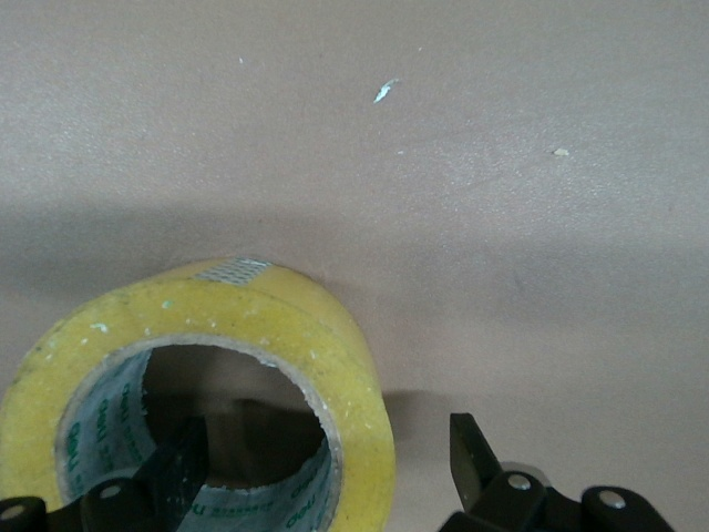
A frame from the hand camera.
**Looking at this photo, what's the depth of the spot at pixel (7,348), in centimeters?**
Looks like 15.5 cm.

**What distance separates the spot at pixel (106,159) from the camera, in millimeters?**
147 mm or so.

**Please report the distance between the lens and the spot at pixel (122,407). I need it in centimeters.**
Estimated at 14.7 cm.

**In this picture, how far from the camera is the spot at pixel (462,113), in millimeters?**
The spot at pixel (462,113) sits about 150 mm away.

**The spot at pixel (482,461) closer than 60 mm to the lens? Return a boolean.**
False

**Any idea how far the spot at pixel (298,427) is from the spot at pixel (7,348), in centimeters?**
About 11.0 cm.

